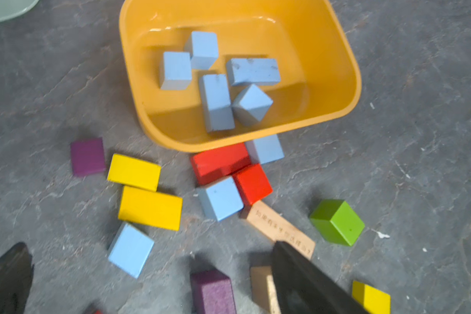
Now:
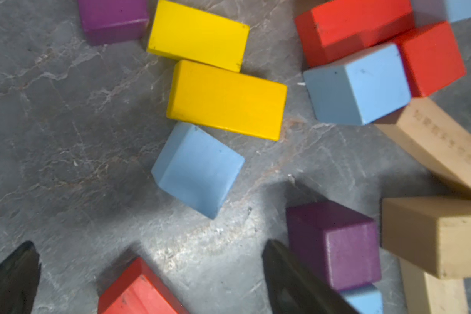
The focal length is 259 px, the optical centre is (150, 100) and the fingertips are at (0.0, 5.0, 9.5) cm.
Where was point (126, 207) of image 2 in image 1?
[91, 275]
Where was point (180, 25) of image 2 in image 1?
[123, 167]
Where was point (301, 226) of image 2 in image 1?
[195, 285]
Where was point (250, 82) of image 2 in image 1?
[161, 197]
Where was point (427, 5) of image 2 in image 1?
[252, 154]
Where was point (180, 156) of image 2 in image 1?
[119, 242]
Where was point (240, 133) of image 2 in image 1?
[159, 226]
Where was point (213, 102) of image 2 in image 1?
[141, 209]
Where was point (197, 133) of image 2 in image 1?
[129, 228]
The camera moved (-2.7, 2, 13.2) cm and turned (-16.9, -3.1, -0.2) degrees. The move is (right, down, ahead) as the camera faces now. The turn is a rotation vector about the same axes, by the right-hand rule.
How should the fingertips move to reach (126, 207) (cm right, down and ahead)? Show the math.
Match in image 1: (91, 275)
Lens distortion: small, but non-square pixels can throw off triangulation
Depth by eye ≈ 13.9 cm
Right of the camera ≈ -1.3 cm
Down from the camera ≈ 5.4 cm
From the fingertips = (right, down, depth) - fingertips = (-1.3, 5.4, 13.9) - (0.0, 5.0, 9.5) = (-1.3, 0.4, 4.4) cm
Is that point where the fingertips would close? no
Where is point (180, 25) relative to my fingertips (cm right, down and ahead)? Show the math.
Match in image 1: (123, 167)
Lens distortion: small, but non-square pixels can throw off triangulation
Depth by eye ≈ 13.1 cm
Right of the camera ≈ 1.5 cm
Down from the camera ≈ -3.6 cm
From the fingertips = (right, down, depth) - fingertips = (1.5, -3.6, 13.1) - (0.0, 5.0, 9.5) = (1.5, -8.6, 3.6) cm
Is that point where the fingertips would close? no
